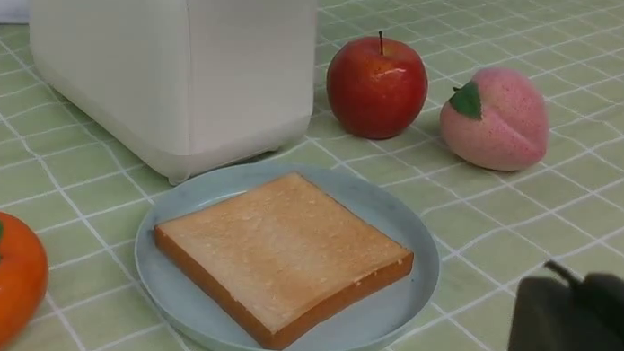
Question: quick check: point (x=308, y=240) or point (x=345, y=25) closer to cam?
Answer: point (x=308, y=240)

Question: What's the distance from my viewpoint to point (x=175, y=203)?
Answer: about 53.3 centimetres

Question: point (x=124, y=94) further than 40 centimetres from cam
Answer: yep

Question: Straight-line distance, point (x=345, y=25) to point (x=308, y=240)?
Answer: about 42.4 centimetres

